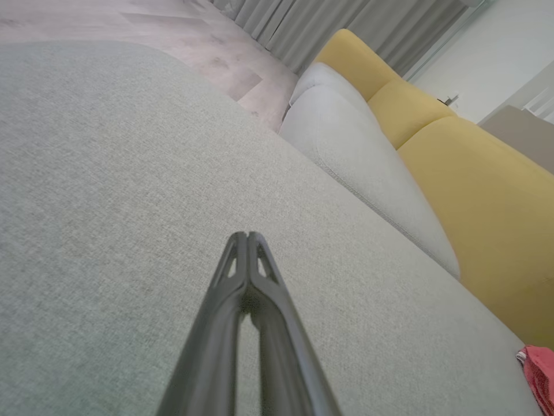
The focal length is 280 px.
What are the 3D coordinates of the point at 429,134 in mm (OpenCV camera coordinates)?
(768, -372, 1519)

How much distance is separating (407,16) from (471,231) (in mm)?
3171

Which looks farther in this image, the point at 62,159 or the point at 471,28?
the point at 471,28

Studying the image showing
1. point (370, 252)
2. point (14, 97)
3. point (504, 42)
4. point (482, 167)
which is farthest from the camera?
point (504, 42)

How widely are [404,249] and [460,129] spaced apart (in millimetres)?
1204

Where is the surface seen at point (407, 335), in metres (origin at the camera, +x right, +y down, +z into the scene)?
(0.124, 0.122, 0.276)

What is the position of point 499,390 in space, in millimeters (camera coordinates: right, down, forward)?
(253, 208, 325)

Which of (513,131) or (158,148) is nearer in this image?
(158,148)

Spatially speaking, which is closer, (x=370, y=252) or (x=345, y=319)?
(x=345, y=319)

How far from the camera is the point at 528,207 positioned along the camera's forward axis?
82.7cm

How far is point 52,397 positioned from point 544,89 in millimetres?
2264

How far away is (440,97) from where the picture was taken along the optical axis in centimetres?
236.0

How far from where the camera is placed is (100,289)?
0.134 m

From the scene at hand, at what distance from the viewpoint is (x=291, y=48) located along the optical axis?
3.395m

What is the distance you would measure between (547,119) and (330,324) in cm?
208.2

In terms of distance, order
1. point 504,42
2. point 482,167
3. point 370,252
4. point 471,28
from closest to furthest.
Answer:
1. point 370,252
2. point 482,167
3. point 504,42
4. point 471,28

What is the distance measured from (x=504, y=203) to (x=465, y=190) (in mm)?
164

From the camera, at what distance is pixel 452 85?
232.2 centimetres

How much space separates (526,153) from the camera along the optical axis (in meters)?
1.359

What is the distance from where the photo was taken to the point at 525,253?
746mm

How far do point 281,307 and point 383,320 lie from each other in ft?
0.758

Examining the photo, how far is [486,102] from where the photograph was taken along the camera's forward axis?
184.0 centimetres

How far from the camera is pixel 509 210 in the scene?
866 millimetres
